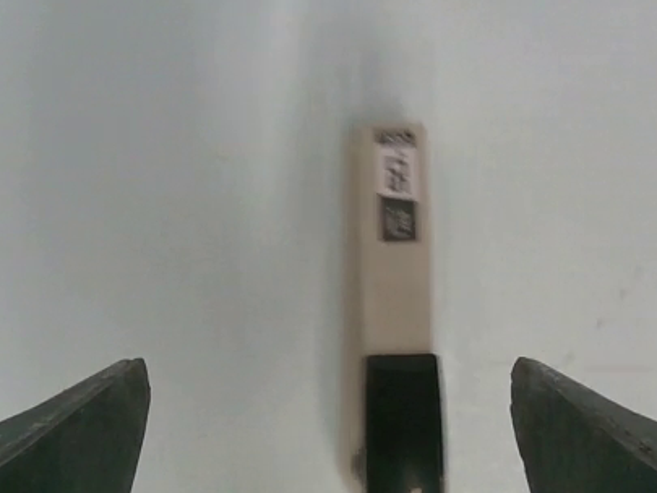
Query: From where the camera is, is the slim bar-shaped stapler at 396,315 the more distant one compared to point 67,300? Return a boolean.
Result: False
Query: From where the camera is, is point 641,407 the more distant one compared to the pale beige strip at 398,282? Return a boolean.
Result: True
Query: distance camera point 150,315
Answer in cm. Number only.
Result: 25.5
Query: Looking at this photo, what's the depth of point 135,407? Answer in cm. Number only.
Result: 13.8
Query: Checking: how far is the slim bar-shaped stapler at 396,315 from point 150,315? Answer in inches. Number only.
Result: 4.1
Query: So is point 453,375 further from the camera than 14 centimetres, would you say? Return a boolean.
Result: True
